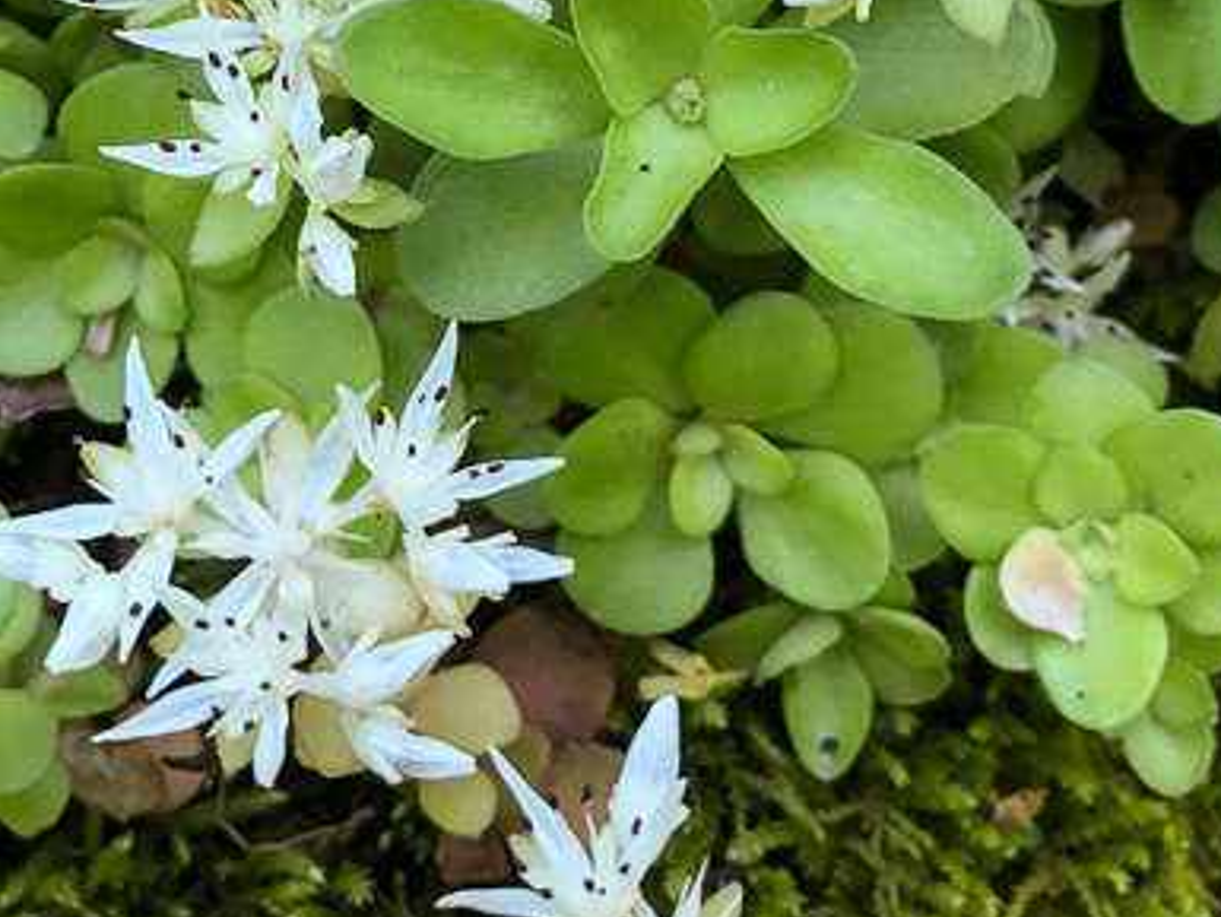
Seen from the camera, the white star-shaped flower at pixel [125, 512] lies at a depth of 8.5 inches.
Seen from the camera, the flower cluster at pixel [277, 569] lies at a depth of 8.5 inches.
